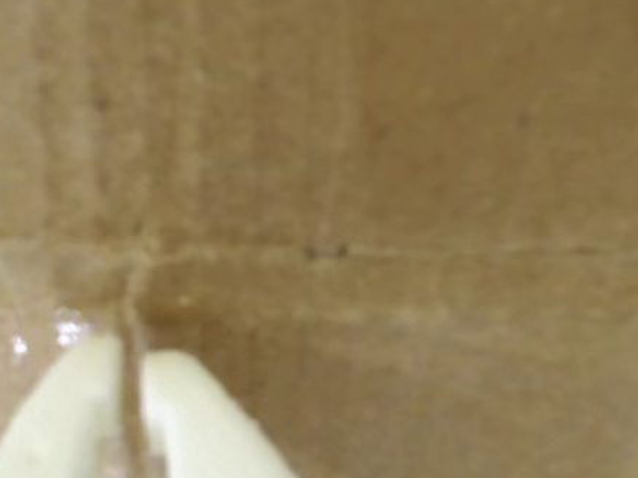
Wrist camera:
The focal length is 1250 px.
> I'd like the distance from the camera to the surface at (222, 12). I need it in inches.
3.0 in
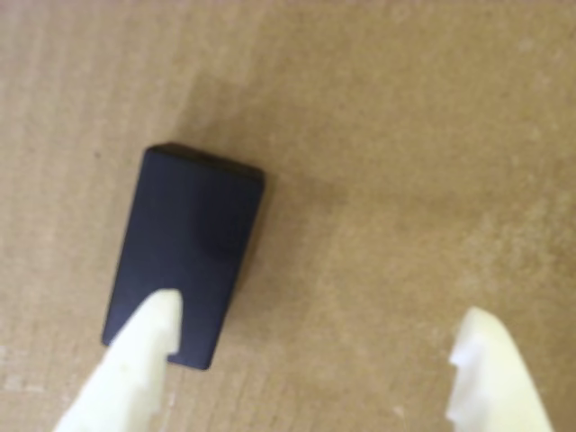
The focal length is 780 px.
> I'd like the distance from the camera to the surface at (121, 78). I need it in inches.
5.3 in
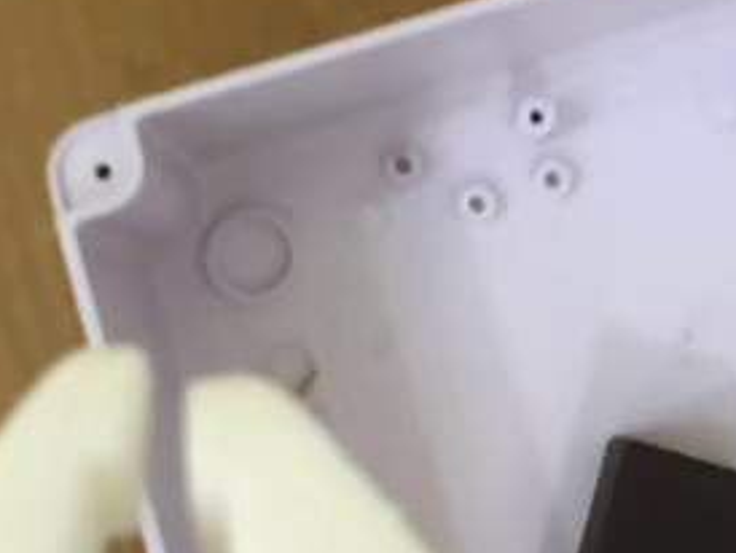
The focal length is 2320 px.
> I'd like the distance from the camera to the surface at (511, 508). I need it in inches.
11.6 in
